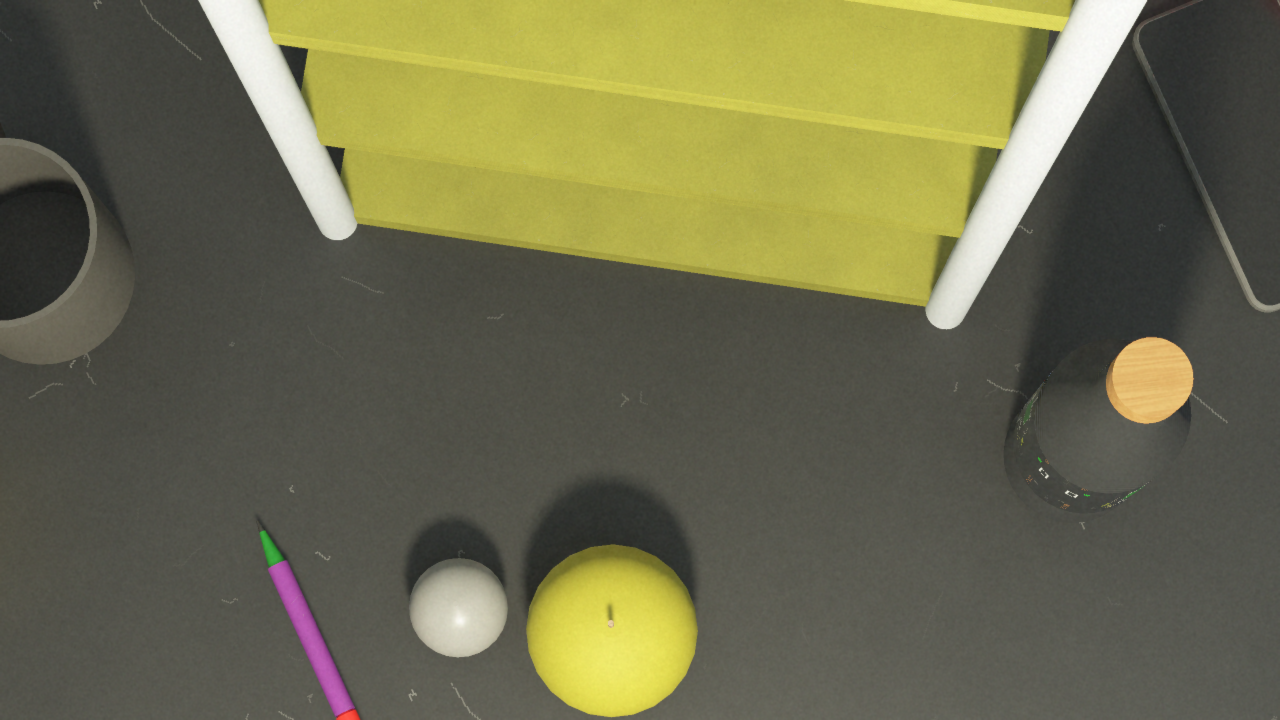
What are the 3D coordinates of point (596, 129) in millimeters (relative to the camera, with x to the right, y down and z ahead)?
(-17, -91, 1242)

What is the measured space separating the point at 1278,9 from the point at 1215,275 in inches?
4.90

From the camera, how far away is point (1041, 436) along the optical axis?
4.164 ft

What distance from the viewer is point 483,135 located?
48.88 inches

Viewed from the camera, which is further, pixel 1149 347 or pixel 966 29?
pixel 1149 347

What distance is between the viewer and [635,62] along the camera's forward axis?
1084 mm

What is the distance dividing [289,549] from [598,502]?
5.44 inches

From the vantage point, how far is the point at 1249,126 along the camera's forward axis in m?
1.41

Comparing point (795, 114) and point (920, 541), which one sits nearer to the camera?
point (795, 114)

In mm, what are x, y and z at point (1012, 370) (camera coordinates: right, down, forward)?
(166, 5, 1402)

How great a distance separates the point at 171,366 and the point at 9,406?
0.07m

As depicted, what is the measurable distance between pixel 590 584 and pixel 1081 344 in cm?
25.3

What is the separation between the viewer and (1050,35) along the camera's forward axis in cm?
142.6

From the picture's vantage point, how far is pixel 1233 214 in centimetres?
140.4

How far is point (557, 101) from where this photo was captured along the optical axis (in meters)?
1.24

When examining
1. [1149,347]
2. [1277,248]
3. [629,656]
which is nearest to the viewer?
[1149,347]

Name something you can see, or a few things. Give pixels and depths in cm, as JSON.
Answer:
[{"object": "ball", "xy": [458, 607], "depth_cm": 134.3}]

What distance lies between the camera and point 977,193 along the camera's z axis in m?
1.24
